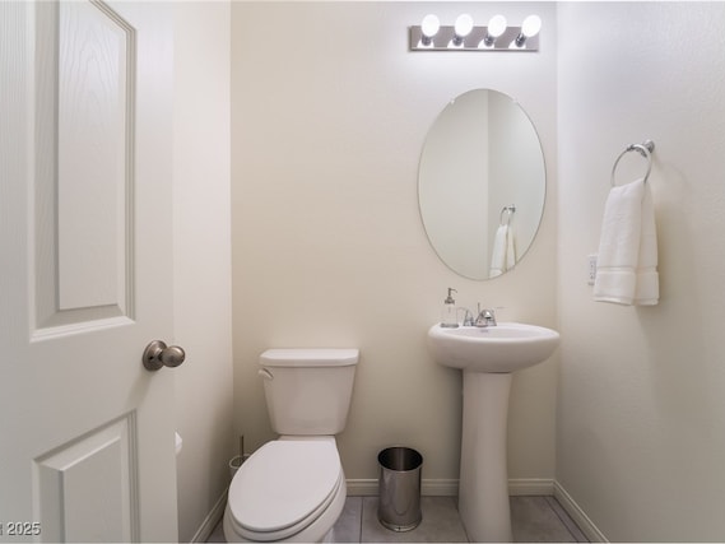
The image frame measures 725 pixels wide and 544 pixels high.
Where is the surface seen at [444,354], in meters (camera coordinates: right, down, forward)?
(0.31, 0.32, 1.22)

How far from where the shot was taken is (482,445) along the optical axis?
125cm

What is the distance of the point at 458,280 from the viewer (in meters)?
1.48

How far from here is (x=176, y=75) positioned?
1112 mm

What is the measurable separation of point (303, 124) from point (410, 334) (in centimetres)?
109

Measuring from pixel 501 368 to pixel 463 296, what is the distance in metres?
0.41

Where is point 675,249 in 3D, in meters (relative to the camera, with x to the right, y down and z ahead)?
(0.88, -0.06, 0.86)

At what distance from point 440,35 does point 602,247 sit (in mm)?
1171

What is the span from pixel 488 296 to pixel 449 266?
0.75 ft

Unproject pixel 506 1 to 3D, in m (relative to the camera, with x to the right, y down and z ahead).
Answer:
(0.67, -1.24, 1.46)

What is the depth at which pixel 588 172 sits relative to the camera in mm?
1248

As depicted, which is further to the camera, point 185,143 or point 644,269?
point 185,143

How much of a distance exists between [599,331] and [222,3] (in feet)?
6.80

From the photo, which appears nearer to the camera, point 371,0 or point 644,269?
point 644,269

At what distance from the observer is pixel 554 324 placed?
147 cm

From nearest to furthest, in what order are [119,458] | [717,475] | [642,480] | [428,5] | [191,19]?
1. [119,458]
2. [717,475]
3. [642,480]
4. [191,19]
5. [428,5]

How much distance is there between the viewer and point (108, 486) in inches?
22.9

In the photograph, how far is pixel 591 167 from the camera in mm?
1225

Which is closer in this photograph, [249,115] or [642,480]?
[642,480]

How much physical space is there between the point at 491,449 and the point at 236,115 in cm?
180

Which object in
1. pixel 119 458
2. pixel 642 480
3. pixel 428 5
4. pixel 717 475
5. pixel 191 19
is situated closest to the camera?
pixel 119 458

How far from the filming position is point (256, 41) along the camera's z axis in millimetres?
1517

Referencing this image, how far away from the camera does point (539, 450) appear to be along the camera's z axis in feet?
4.86
